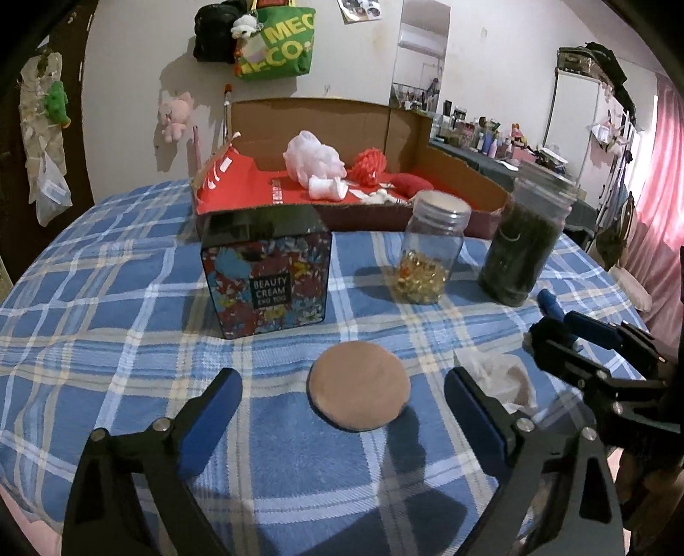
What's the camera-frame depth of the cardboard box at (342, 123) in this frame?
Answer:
approx. 39.6 cm
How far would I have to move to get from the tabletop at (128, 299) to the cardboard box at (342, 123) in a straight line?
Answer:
approx. 42.8 cm
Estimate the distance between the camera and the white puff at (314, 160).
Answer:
approx. 31.9 cm
